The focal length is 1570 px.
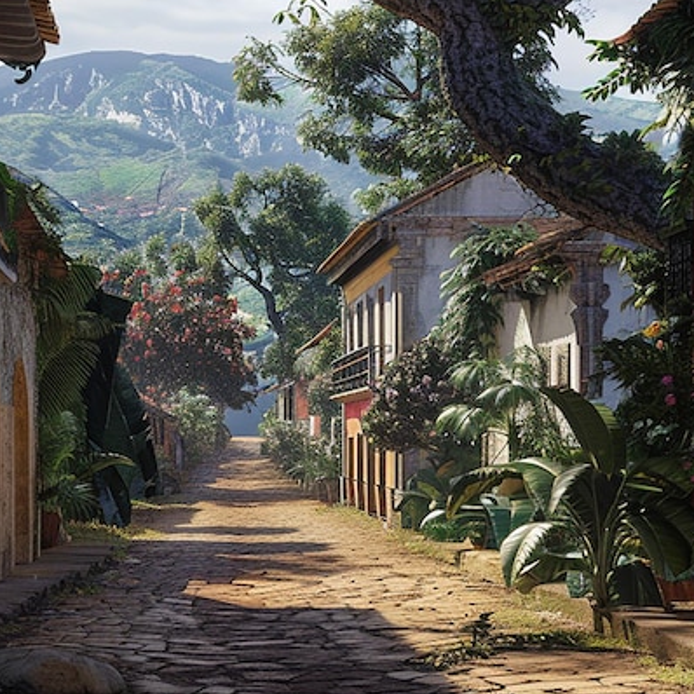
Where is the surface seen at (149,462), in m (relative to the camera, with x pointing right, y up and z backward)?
(-3.94, -2.31, -31.61)

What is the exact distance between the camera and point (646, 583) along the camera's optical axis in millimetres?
14000

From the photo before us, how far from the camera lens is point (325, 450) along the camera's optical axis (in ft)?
150

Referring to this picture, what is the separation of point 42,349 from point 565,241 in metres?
7.10

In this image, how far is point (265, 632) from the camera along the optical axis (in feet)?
45.6

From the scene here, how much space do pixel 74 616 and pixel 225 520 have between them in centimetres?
1752

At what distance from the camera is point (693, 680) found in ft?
34.4

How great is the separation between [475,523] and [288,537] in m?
6.70

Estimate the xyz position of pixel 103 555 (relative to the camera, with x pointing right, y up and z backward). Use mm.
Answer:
(-3145, -2693, -20596)

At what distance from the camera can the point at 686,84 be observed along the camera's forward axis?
13.4 metres

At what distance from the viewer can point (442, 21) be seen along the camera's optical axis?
16.0m

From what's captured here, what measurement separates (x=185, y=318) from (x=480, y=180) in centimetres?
3389

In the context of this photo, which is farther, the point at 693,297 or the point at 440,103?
the point at 440,103

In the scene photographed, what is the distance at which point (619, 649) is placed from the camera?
12431 mm

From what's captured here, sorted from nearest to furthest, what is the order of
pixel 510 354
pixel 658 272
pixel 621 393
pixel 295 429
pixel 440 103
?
pixel 658 272 → pixel 621 393 → pixel 510 354 → pixel 440 103 → pixel 295 429

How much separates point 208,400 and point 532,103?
53.3 meters

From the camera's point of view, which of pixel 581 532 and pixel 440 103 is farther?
pixel 440 103

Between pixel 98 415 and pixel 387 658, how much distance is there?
51.7 ft

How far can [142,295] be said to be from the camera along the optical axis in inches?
2533

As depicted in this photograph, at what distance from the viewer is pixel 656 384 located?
13.8m

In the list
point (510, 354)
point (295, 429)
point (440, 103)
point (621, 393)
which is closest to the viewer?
point (621, 393)

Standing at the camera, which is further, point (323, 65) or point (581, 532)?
point (323, 65)

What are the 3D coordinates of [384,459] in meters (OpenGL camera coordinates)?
(0.80, -2.39, -33.63)
